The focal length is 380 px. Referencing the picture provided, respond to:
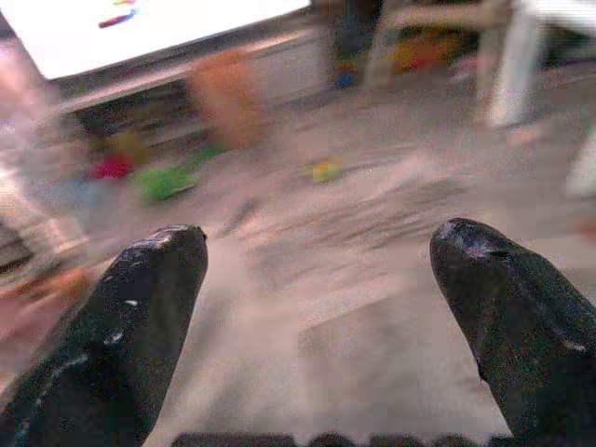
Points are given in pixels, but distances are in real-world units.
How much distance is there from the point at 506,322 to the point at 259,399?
0.874 m

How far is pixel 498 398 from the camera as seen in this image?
0.246ft

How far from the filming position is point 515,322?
0.069 m

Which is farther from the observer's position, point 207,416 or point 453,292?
point 207,416

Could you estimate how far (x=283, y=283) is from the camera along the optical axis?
3.469 ft

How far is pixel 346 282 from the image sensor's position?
1019 mm

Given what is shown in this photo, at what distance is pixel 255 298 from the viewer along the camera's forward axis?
40.98 inches

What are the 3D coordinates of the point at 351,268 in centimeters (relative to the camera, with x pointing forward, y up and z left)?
(105.1, -12.7, -14.0)

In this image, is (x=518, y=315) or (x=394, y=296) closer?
(x=518, y=315)

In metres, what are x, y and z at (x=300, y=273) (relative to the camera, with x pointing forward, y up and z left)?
(1.075, -0.143, 0.001)

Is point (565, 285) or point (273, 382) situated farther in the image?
point (273, 382)

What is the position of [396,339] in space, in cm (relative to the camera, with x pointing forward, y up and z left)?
(88.8, -27.3, -22.3)

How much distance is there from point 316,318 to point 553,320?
92.6cm

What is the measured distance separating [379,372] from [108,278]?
872mm

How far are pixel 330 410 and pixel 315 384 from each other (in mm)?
63

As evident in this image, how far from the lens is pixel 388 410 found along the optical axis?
0.805m

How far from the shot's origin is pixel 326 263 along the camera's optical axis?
42.62 inches

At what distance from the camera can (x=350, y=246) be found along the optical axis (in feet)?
3.653

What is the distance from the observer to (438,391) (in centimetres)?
81.2

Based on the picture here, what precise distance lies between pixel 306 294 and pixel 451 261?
3.090ft

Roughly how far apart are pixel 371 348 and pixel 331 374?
0.109m
